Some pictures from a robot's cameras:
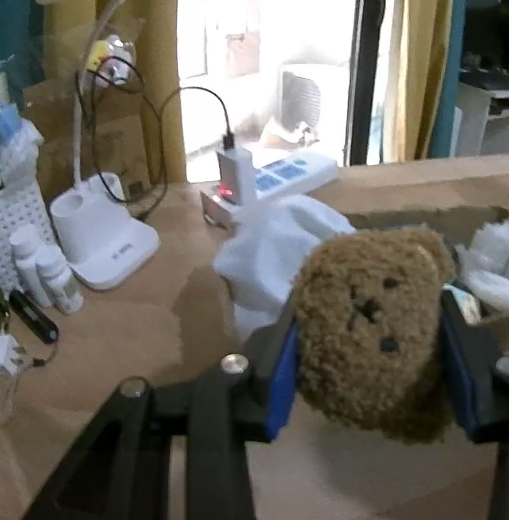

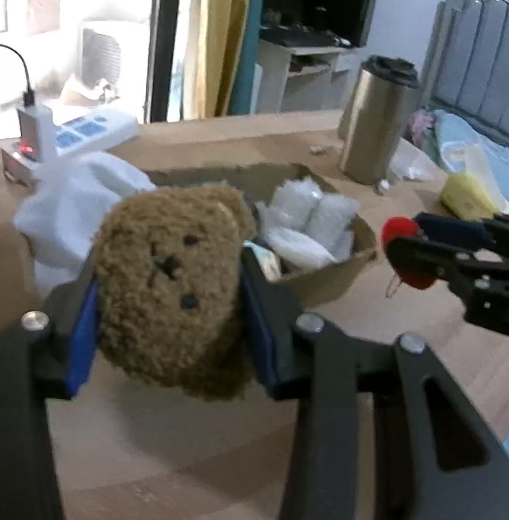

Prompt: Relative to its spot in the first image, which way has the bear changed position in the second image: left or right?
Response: left

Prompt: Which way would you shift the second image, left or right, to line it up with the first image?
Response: right

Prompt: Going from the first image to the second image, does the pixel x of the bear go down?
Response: yes

